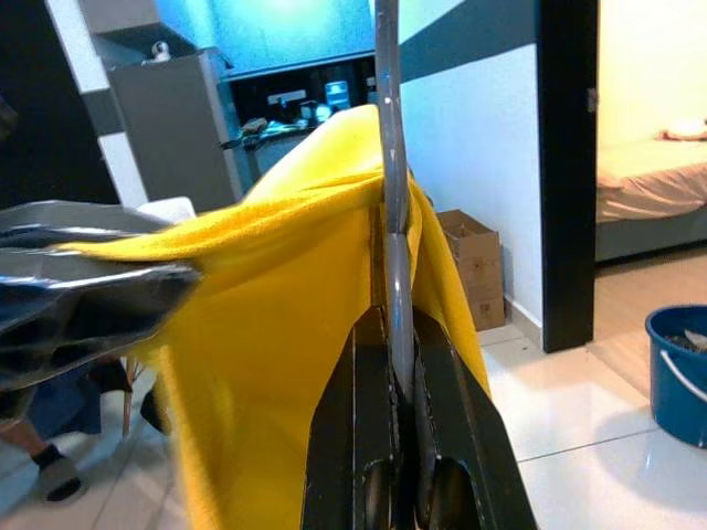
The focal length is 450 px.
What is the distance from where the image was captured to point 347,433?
69 mm

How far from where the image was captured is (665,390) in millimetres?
1033

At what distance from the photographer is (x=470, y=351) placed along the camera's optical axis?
10.8cm

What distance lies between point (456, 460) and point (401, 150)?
6.0 cm

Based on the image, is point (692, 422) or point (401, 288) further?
point (692, 422)

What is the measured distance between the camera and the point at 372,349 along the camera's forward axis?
8.2 cm

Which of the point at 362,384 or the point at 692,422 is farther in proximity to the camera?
the point at 692,422

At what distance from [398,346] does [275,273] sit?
0.04 metres

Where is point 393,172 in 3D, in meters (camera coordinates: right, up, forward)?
(0.009, 0.018, 0.093)

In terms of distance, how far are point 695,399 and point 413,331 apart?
47.56 inches

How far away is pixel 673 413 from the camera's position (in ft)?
3.36

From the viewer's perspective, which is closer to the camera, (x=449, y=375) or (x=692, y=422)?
(x=449, y=375)

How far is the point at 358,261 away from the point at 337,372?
0.04 m

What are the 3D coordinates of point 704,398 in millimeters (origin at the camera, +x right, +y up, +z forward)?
(768, -297, 971)

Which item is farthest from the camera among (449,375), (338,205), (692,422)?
(692,422)

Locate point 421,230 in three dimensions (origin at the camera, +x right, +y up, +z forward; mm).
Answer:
(17, 7, 107)

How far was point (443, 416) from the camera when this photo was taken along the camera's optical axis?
68 millimetres

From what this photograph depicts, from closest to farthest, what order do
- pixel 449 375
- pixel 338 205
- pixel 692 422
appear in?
pixel 449 375
pixel 338 205
pixel 692 422

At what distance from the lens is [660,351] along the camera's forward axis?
102.0cm

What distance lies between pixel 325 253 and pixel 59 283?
0.06 m

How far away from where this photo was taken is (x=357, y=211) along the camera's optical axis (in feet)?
0.35

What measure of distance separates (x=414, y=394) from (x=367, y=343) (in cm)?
1.3

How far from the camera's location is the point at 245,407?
113mm
